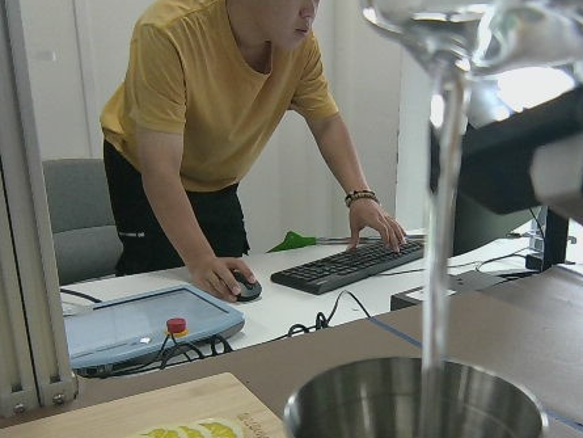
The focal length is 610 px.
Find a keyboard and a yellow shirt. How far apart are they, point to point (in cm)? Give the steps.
Keyboard: at (328, 273), depth ≈ 128.1 cm
Yellow shirt: at (189, 85), depth ≈ 134.7 cm
Offset in the image plane ≈ 51.9 cm
Depth offset = 134.7 − 128.1 = 6.6 cm
Straight-line distance = √(offset in the image plane² + depth offset²) = √(51.9² + 6.6²) = 52.3 cm
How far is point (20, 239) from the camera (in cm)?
51.4
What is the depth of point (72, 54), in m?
2.200
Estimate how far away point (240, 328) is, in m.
1.005
